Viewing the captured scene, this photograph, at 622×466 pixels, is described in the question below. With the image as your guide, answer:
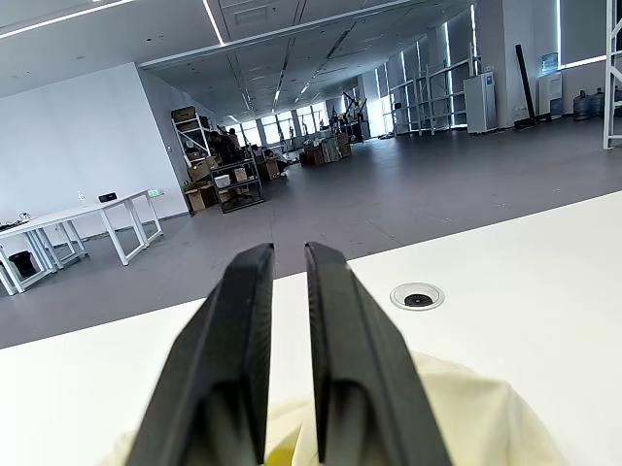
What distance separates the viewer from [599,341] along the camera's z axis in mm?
256

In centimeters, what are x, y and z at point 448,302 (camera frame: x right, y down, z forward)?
(17.1, 6.9, 36.2)

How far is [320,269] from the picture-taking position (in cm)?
7.5

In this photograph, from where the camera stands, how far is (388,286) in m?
0.43

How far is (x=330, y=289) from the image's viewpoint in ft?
0.23

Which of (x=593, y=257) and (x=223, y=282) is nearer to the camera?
(x=223, y=282)

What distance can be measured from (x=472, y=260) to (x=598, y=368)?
0.760 ft

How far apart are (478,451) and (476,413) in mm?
30

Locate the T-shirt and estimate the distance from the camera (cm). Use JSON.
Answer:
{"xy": [466, 409], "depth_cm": 22.4}

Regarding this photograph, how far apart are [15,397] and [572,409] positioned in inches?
23.37

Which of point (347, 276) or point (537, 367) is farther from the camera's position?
point (537, 367)

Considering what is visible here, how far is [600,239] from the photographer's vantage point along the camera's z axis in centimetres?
41.9

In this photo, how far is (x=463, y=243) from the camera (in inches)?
20.20

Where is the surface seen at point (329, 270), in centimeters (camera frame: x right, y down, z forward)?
(0.5, 0.6, 7.5)

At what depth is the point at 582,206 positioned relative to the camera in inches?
21.23

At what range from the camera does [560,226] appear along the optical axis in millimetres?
488

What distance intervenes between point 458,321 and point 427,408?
0.31m

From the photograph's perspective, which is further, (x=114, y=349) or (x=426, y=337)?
(x=114, y=349)
